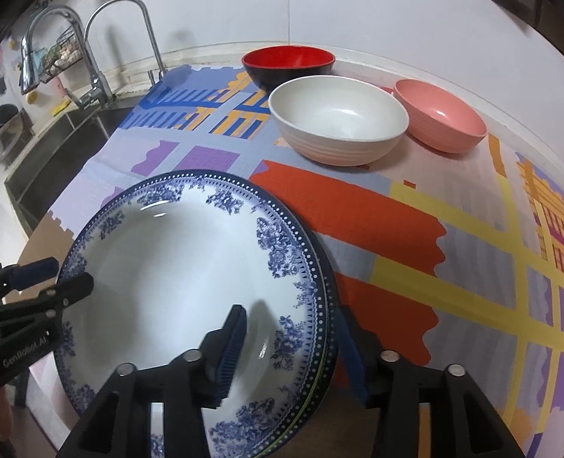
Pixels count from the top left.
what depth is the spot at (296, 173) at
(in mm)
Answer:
207mm
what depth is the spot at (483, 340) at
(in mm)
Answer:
116mm
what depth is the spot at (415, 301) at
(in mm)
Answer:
140mm
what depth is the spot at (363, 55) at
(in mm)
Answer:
279mm
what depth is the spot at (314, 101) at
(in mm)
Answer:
226mm
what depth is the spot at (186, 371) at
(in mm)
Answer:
64mm
